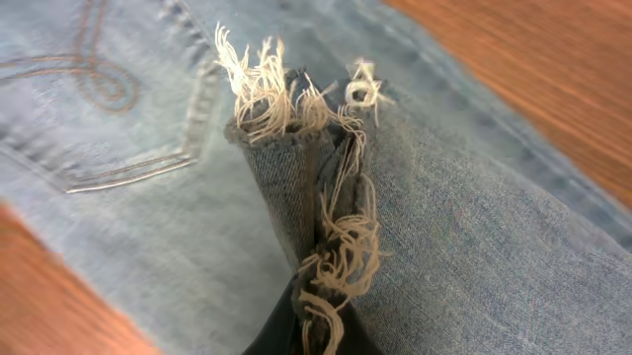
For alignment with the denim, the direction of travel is left.
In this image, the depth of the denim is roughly 7.5 in.
